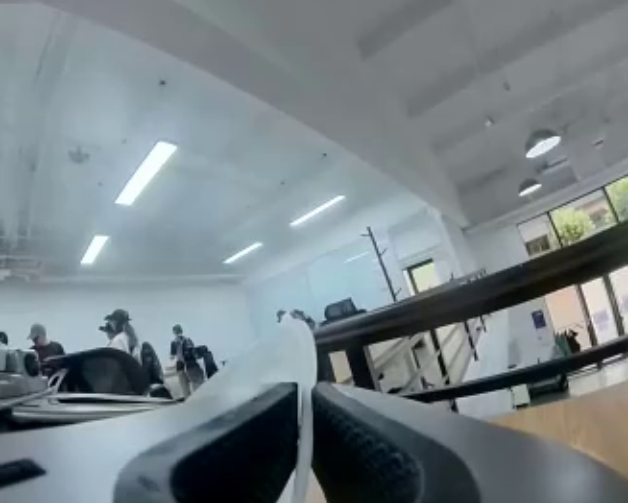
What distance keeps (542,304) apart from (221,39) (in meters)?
8.349

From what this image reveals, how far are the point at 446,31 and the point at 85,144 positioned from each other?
4773 millimetres

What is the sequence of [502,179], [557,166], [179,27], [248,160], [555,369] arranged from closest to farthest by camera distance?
[555,369], [179,27], [248,160], [557,166], [502,179]

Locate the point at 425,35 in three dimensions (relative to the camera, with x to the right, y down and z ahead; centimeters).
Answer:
(138.0, -262.6, 294.1)

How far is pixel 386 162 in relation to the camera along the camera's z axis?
2.636 metres

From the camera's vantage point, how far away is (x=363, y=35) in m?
2.857

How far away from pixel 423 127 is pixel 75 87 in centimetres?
501.1

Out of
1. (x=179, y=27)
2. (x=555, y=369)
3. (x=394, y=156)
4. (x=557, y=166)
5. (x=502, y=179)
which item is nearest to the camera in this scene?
(x=555, y=369)

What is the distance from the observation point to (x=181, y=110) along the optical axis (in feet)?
10.290

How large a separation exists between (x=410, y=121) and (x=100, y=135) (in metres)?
4.495

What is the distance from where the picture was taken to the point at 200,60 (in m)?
1.079

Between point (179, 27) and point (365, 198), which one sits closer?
point (179, 27)

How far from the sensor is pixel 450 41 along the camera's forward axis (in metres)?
3.082

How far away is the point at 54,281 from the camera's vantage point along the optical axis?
15.884 feet

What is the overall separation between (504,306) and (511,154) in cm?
731.3

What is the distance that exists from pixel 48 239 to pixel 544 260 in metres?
6.770

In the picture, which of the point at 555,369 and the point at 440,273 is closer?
the point at 555,369

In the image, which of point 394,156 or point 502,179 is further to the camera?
point 502,179

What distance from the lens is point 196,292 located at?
7.191 meters

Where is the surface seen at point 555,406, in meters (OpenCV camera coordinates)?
(0.444, 0.285, 0.413)

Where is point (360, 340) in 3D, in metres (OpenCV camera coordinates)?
(0.131, 0.254, 0.806)

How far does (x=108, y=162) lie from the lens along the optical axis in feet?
11.401

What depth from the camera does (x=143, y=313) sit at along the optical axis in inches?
239.48
